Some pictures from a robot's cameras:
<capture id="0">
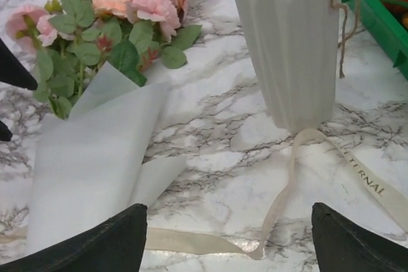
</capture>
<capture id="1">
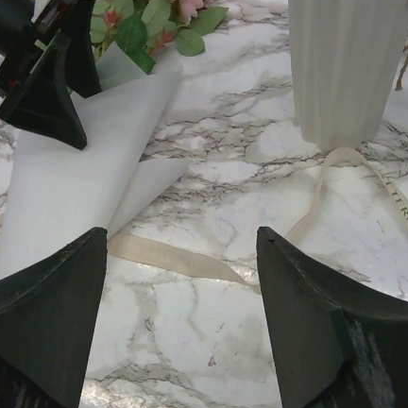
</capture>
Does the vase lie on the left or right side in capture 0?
right
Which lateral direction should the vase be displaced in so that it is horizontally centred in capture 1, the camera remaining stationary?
left
